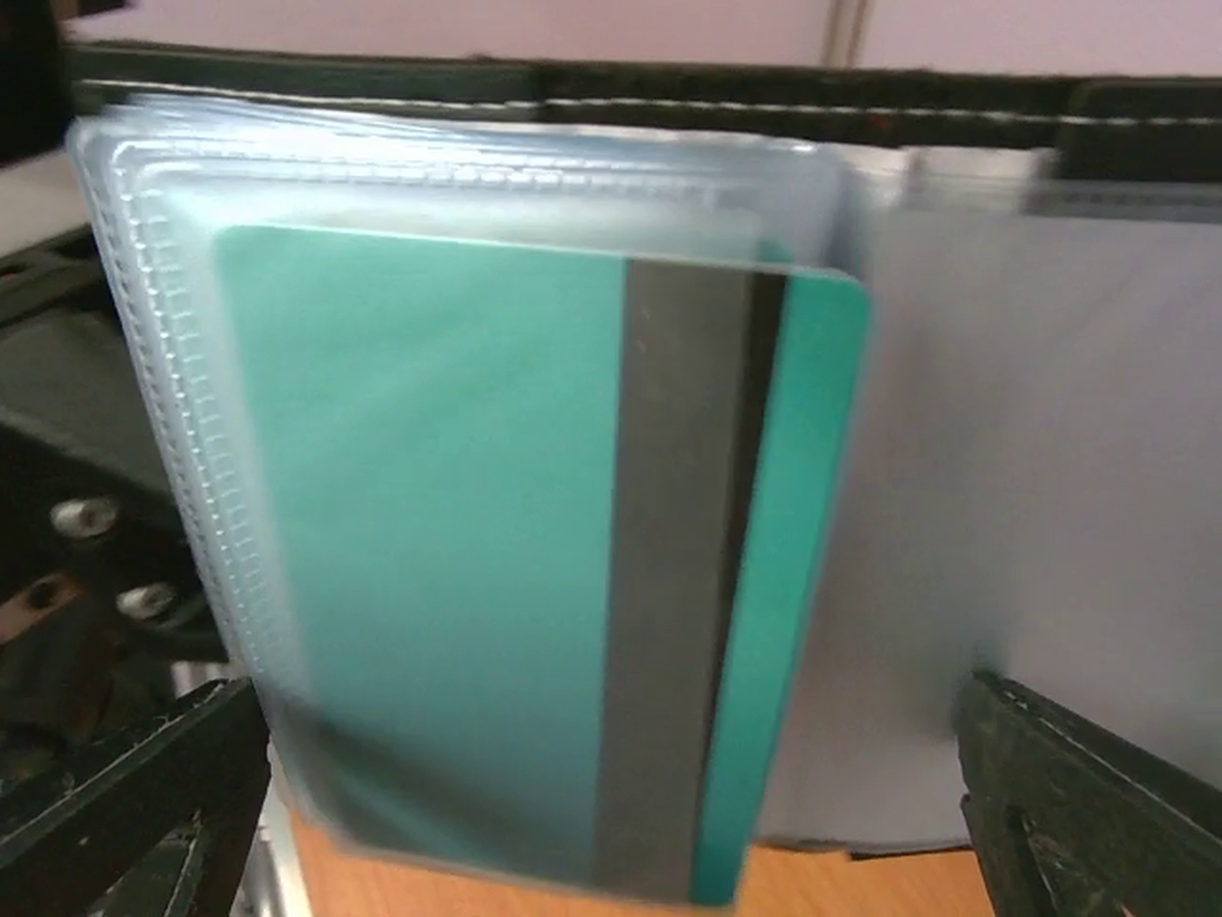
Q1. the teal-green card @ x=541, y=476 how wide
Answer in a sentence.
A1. A grasp on the teal-green card @ x=541, y=476 requires a jaw opening of about 5.6cm.

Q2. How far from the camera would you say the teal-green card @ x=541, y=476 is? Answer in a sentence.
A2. The camera is separated from the teal-green card @ x=541, y=476 by 6.9cm.

